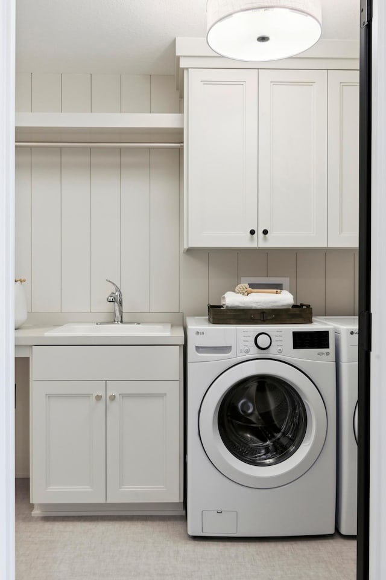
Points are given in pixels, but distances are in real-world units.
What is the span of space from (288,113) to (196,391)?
4.96ft

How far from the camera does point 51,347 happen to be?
7.70 feet

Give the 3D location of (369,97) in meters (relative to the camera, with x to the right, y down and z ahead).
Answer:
(0.42, -0.46, 1.13)

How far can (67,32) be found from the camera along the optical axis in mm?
2367

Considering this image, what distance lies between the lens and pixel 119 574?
1944mm

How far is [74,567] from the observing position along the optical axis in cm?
199

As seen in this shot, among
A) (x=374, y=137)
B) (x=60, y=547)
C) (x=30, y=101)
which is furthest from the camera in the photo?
(x=30, y=101)

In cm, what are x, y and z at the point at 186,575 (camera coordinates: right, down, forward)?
(-3, 117, 194)

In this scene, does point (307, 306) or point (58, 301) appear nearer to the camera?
point (307, 306)

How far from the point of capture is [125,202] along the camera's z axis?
2.90 metres

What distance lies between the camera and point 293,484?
2186 millimetres

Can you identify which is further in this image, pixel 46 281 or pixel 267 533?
pixel 46 281

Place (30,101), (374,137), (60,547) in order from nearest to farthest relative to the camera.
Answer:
(374,137)
(60,547)
(30,101)

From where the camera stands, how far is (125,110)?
287 centimetres

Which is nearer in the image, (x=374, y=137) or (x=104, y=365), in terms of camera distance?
(x=374, y=137)

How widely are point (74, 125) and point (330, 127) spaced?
1381mm

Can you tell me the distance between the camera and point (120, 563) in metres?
2.03

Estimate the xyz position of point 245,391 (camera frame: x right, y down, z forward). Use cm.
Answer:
(25, 48, 223)

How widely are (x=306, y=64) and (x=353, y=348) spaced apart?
4.88 feet

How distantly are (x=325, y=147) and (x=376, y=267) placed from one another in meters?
1.62

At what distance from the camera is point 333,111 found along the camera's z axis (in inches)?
98.3

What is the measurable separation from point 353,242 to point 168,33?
1.44 m

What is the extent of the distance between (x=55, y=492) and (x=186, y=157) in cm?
183
